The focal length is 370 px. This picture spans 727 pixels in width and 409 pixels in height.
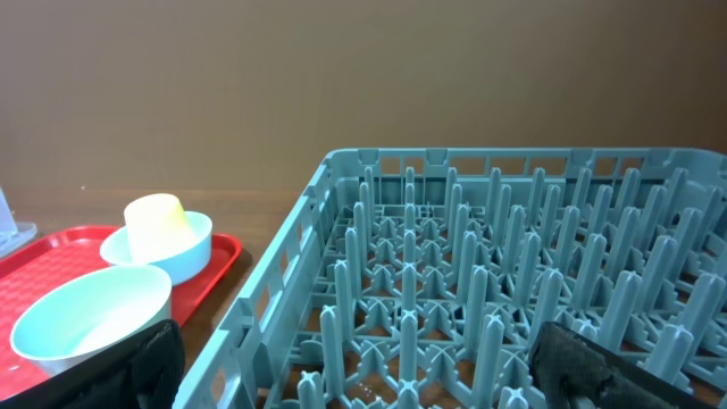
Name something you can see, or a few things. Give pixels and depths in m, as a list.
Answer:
- pale green bowl [100,309]: 0.352 m

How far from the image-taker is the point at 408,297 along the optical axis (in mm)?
330

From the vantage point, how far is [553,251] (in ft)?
1.33

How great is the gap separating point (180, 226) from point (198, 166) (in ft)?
0.86

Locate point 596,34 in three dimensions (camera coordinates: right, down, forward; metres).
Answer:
(0.318, -0.226, 0.488)

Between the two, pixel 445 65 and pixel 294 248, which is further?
pixel 445 65

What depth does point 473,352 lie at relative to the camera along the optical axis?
29.3 centimetres

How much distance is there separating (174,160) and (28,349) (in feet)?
1.35

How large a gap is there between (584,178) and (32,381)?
0.58m

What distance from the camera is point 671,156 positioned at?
1.460 ft

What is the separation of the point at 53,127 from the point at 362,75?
54.8cm

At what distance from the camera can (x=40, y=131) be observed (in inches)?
25.21

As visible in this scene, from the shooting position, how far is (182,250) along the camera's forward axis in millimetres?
390

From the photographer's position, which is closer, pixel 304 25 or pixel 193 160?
pixel 304 25

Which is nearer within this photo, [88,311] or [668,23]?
[88,311]

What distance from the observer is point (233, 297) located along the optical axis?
0.39m

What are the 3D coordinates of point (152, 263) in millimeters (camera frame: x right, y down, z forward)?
(-216, 63, 383)

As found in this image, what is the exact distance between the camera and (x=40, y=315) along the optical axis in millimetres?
309
